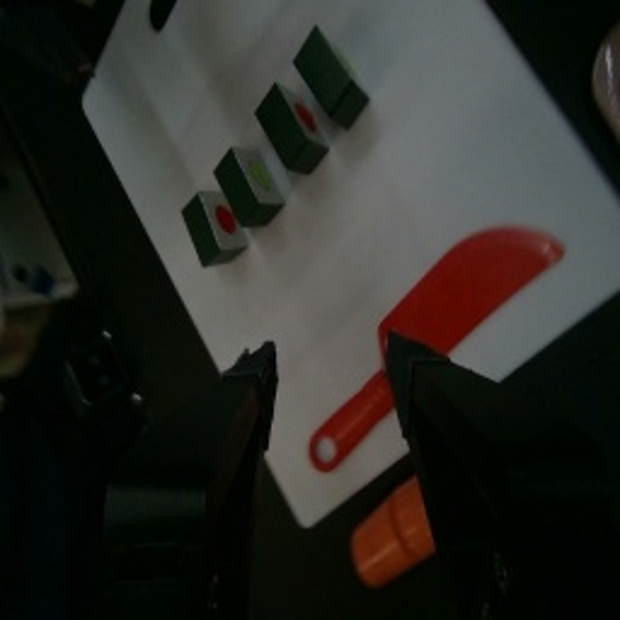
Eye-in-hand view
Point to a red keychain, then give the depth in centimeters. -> not found
Camera distance of point <289, 451> in centimeters? Leave out the unit. -> 30.5
Say the depth of point <502, 328>. (Unit: centimeters) Leave out the unit. -> 23.9
What's the spatial distance between the knife near <449, 328> and point <439, 391> in centimeters? Leave out the unit. -> 16.0
Kindly provide the distance between point <286, 27> and the board near <461, 146>. (Unit: centimeters) Leave out the unit. -> 13.5
